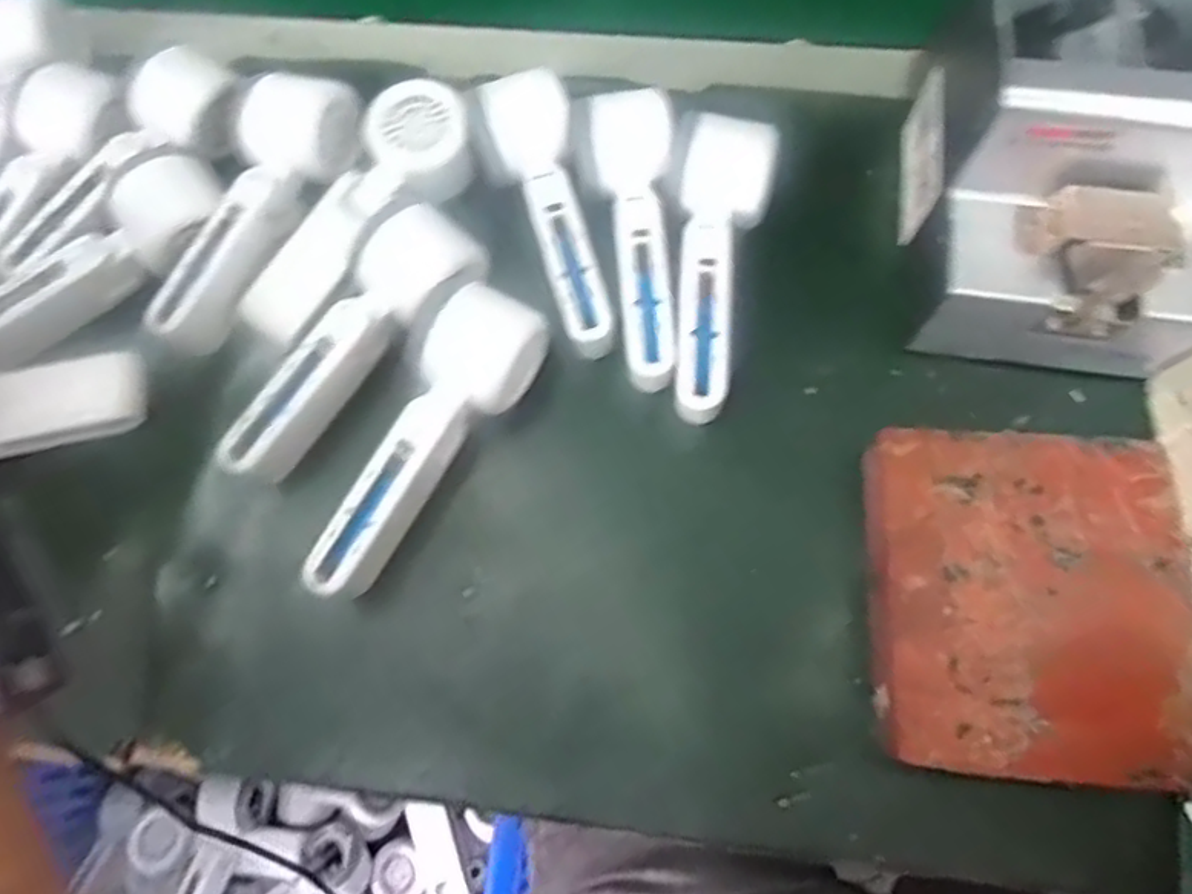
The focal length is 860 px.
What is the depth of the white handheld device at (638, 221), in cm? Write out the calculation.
Edge pixels: (638, 88), (638, 390)
Real size ≈ 16.3 cm
Size in the image = 390 − 88 = 302 px
Depth = focal length × real size ÷ size in the image = 860 × 16.3 ÷ 302 = 46.4 cm
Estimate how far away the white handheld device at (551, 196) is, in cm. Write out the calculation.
Edge pixels: (510, 74), (603, 357)
Real size ≈ 16.6 cm
Size in the image = √((603 − 510)² + (357 − 74)²) = 298 px
Depth = focal length × real size ÷ size in the image = 860 × 16.6 ÷ 298 = 47.9 cm
